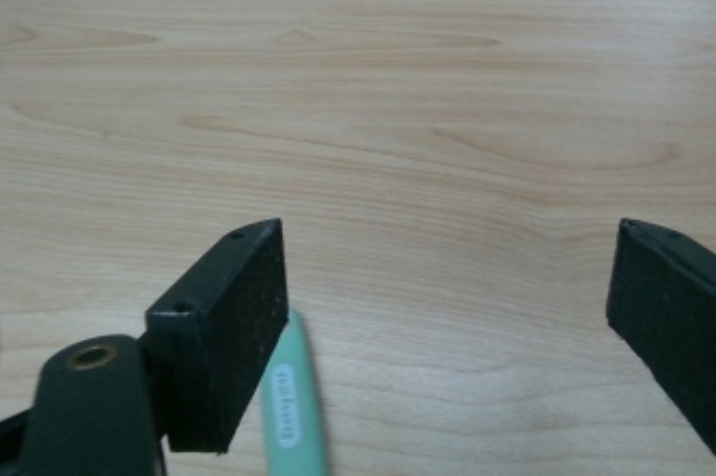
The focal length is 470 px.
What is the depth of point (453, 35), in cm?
22.9
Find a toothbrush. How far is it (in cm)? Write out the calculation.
Pixel: (294, 406)
Edge pixels: (262, 397), (318, 392)
Size in pixels = √((318 - 262)² + (397 - 392)²) = 56 px
Real size ≈ 1.7 cm
Depth = focal length × real size / size in pixels = 470 × 1.7 / 56 = 14.3 cm
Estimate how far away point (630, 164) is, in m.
0.19
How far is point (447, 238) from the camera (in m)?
0.18
